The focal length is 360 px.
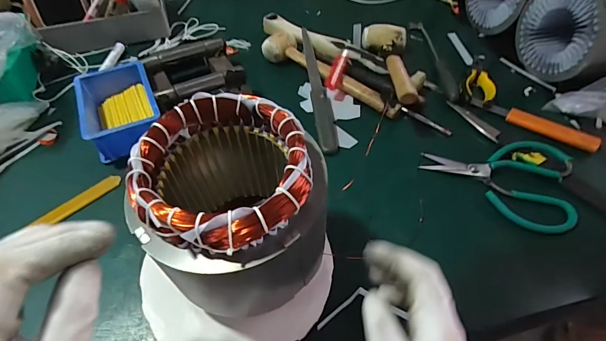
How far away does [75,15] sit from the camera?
636 mm

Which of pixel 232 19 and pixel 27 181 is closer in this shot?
pixel 27 181

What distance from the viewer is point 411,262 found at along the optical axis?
0.909 feet

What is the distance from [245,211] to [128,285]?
244mm

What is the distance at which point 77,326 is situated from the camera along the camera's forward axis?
0.599 ft

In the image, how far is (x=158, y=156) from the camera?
11.02 inches

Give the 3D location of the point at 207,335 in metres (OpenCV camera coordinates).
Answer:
(-0.090, 0.154, 0.334)

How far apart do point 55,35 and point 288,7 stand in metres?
0.471

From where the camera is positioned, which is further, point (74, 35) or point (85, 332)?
point (74, 35)

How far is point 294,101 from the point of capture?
0.576 m

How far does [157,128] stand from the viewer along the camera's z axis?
0.921ft

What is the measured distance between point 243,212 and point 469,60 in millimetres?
599

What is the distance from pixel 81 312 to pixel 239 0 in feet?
2.517

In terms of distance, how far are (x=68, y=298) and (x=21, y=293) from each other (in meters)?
0.020

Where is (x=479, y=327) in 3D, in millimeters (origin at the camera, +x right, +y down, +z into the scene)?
(181, 160, 365)

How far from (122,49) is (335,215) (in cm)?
51.8

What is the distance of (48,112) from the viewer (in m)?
0.562

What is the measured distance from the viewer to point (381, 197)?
44.2 centimetres

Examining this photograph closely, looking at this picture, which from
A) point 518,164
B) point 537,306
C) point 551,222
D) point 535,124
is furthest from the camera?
point 535,124

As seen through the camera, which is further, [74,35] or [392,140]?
[74,35]

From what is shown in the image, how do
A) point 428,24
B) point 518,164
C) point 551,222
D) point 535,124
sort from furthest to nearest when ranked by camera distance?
point 428,24
point 535,124
point 518,164
point 551,222

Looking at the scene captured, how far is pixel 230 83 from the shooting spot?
545 mm

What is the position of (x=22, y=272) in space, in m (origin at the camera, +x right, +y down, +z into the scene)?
(-0.134, 0.049, 0.171)
